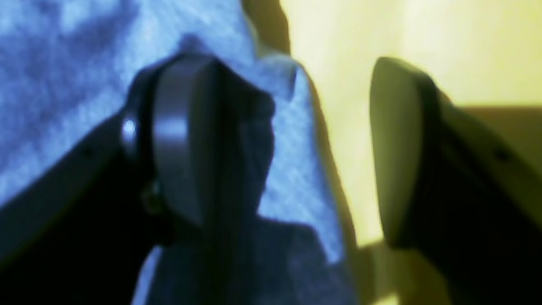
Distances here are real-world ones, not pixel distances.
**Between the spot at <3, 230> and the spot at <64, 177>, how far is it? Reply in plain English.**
The 3D distance between the spot at <64, 177> and the spot at <3, 230> comes to 0.013 m.

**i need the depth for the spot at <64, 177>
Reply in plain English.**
The spot at <64, 177> lies at roughly 0.076 m from the camera.

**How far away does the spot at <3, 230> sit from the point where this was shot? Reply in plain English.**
Looking through the camera, the spot at <3, 230> is about 0.065 m away.

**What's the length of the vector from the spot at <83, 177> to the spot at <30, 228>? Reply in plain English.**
A string stretched from the spot at <83, 177> to the spot at <30, 228> would measure 0.012 m.

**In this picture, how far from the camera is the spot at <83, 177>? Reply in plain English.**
The camera depth at the spot at <83, 177> is 0.075 m.

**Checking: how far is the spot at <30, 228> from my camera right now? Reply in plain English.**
Looking through the camera, the spot at <30, 228> is about 0.065 m away.

